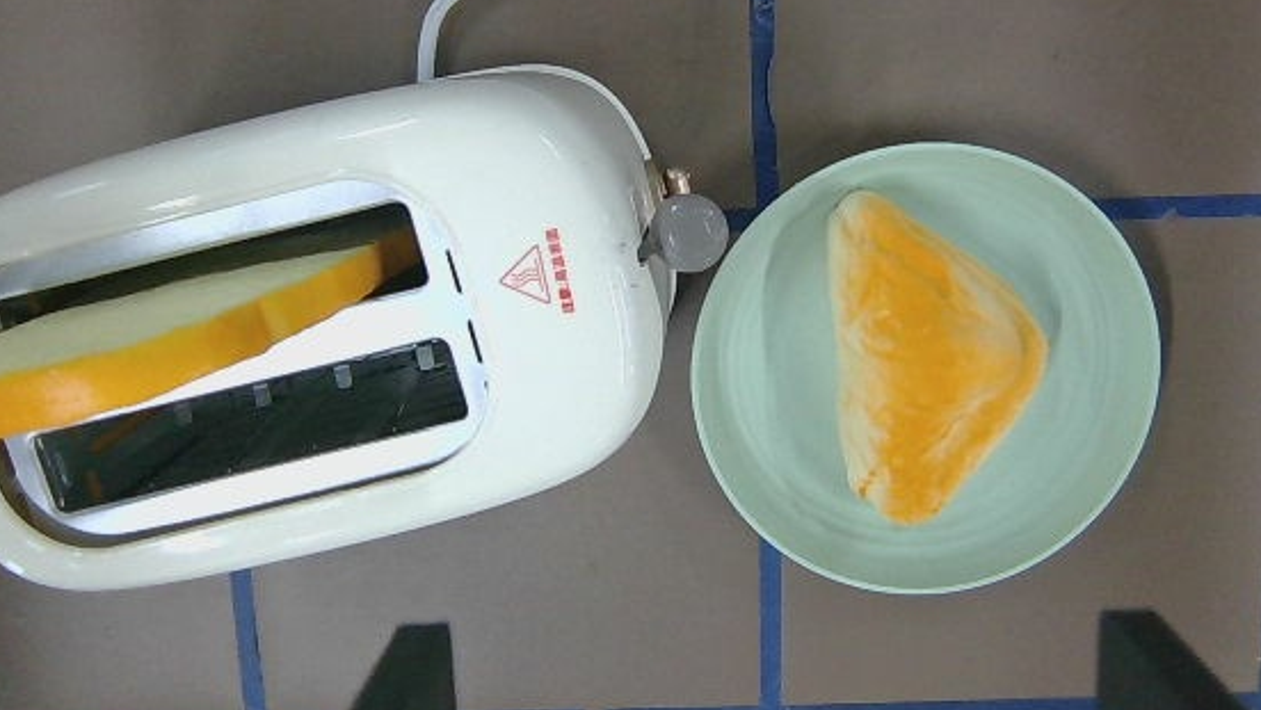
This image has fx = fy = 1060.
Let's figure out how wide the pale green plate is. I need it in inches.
7.9 inches
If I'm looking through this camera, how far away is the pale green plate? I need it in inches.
18.6 inches
